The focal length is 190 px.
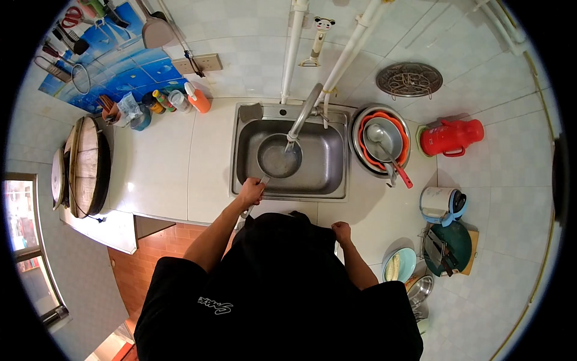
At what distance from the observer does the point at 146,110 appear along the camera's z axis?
2.319ft

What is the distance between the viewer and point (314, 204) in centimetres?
79.6

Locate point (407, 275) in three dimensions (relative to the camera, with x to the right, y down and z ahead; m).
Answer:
(0.686, 0.536, 0.780)

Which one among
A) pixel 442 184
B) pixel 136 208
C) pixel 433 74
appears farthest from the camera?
pixel 442 184

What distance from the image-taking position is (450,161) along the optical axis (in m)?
0.754

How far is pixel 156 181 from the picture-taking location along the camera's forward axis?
29.95 inches

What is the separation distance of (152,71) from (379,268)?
4.529ft

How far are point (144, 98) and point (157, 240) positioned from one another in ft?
4.620

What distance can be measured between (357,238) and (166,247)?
1.668 meters

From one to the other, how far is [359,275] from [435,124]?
0.913 m

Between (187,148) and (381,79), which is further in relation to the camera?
(187,148)

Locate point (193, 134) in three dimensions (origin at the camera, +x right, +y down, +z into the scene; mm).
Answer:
(-438, -216, 775)

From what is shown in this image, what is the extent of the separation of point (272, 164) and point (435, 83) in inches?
28.81

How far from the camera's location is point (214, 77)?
1.961 ft

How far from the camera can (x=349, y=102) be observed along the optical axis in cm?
78.5

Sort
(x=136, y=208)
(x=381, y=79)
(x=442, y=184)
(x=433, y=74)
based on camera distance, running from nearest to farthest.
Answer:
1. (x=433, y=74)
2. (x=381, y=79)
3. (x=136, y=208)
4. (x=442, y=184)

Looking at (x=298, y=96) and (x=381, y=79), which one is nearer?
(x=381, y=79)

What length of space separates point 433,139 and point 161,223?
5.764 ft

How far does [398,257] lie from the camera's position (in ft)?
2.672

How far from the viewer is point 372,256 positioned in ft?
2.729

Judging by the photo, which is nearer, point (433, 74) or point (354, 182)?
point (433, 74)

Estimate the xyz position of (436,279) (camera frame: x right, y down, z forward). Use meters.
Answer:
(0.947, 0.623, 0.743)

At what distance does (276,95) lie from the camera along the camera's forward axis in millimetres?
780
